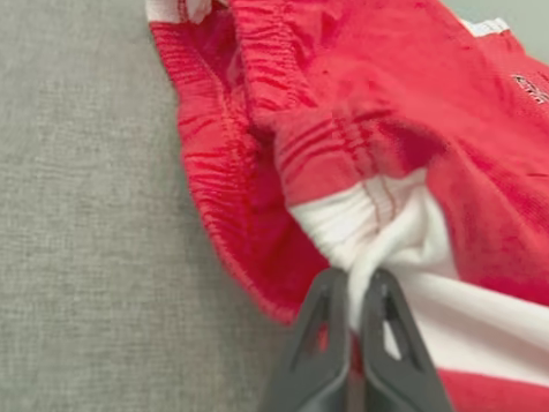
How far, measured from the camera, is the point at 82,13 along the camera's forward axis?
233 mm

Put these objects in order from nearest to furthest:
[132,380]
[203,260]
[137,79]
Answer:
[132,380], [203,260], [137,79]

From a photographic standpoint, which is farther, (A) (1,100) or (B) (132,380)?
(A) (1,100)

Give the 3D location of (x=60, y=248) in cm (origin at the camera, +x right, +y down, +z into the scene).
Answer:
(-5.6, 1.1, 15.5)

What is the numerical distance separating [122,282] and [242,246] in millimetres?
33

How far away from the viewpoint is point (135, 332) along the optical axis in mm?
146

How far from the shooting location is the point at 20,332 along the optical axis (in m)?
0.136

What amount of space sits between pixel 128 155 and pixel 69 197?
1.05 inches

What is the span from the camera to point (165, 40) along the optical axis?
228 mm

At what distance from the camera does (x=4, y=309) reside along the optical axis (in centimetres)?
13.9

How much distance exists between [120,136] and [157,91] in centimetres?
3.1

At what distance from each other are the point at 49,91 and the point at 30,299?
0.080 m

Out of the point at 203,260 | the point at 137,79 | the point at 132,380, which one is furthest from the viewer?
the point at 137,79

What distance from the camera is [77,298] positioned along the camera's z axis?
14.7 cm

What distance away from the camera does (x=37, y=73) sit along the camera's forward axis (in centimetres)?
19.9

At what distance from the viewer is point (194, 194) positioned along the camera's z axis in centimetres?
17.1

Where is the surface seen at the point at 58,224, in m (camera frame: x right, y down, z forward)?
(-0.058, 0.005, 0.160)

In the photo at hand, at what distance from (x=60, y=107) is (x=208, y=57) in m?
0.057

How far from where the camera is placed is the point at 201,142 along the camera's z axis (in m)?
0.184

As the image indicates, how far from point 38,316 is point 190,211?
0.055 m

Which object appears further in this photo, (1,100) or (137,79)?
(137,79)

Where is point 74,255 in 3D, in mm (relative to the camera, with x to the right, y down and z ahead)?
(-52, 13, 155)
